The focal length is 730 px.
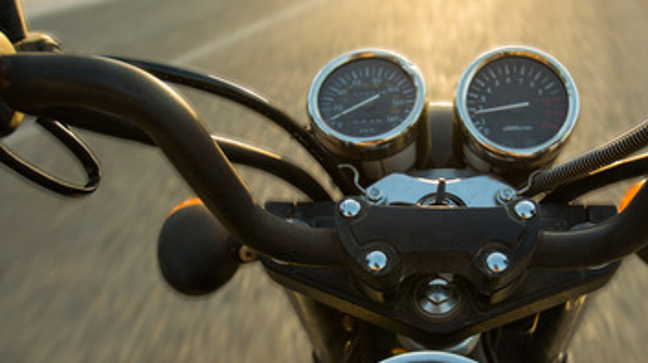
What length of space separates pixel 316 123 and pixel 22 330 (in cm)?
211

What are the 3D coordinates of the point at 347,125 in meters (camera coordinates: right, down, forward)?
(0.05, -0.11, 1.48)

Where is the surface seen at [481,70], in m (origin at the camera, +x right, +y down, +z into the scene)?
(0.33, -0.23, 1.50)

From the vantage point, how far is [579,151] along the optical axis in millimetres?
4088

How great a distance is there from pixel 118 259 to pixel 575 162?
2734mm

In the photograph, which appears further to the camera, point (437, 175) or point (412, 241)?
point (437, 175)

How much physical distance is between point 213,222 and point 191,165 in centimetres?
48

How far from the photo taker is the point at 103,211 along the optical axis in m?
3.91

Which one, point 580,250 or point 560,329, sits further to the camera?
point 560,329

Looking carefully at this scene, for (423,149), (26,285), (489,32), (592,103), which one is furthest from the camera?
(489,32)

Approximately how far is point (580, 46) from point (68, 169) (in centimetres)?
471

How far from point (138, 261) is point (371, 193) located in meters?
2.60

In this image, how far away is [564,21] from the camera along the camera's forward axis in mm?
7917

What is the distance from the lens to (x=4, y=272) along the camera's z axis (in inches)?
135

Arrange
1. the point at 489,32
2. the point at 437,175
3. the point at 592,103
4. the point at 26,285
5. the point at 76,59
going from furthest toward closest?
the point at 489,32 → the point at 592,103 → the point at 26,285 → the point at 437,175 → the point at 76,59

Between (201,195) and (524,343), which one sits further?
(524,343)

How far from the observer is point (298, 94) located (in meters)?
5.57

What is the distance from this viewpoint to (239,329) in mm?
2876

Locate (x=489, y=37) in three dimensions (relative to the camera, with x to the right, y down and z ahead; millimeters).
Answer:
(1681, -1456, 7263)

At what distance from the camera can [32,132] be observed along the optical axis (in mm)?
5212

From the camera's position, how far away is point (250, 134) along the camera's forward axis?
15.4 ft

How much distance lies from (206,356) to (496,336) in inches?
62.6

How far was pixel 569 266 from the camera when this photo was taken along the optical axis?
859 millimetres
